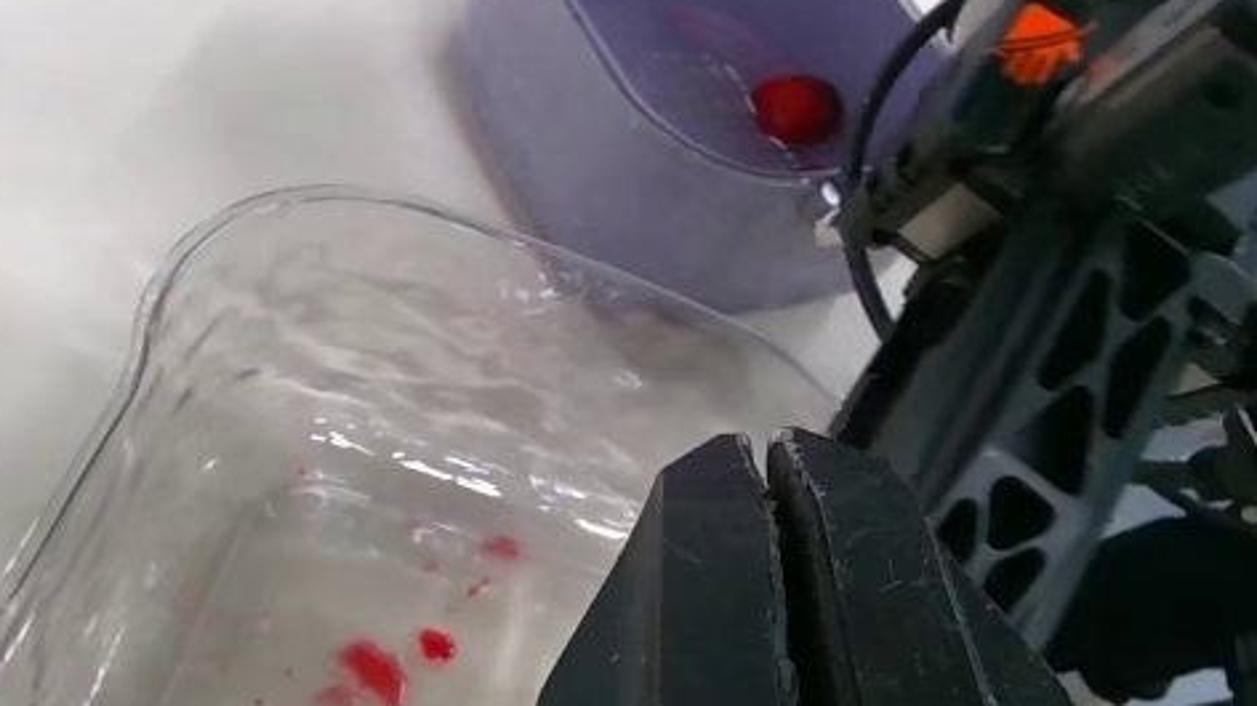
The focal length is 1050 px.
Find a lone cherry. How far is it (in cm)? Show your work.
Pixel: (794, 105)
Edge pixels: (752, 113), (840, 113)
Apparent size = 840 - 752 = 88 px
Real size: about 3.3 cm
Distance from the camera = focal length * real size / apparent size = 1050 * 3.3 / 88 = 39.4 cm
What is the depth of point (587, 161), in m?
0.293
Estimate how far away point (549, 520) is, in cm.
27.3
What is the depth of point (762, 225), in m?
0.304
